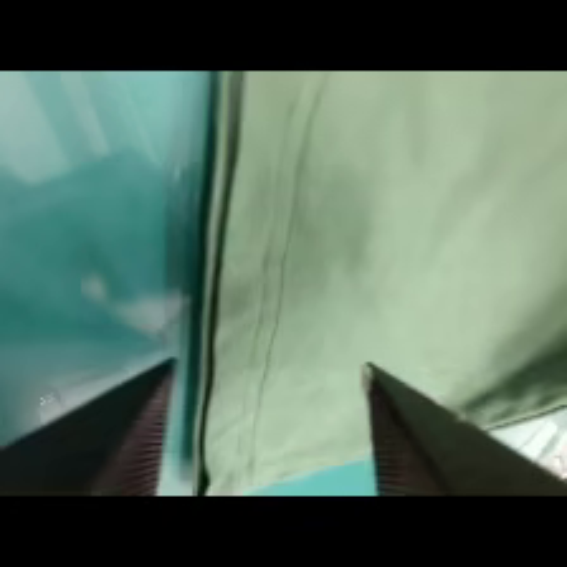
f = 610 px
- At what distance from the camera does point (89,148) appear? Reply in plain English.
- 0.138 m.
- At what distance from the camera does point (102,180) appear? Reply in plain English.
- 0.142 m.
- At what distance from the camera does point (393,115) appear? Reply in plain English.
- 0.170 m.
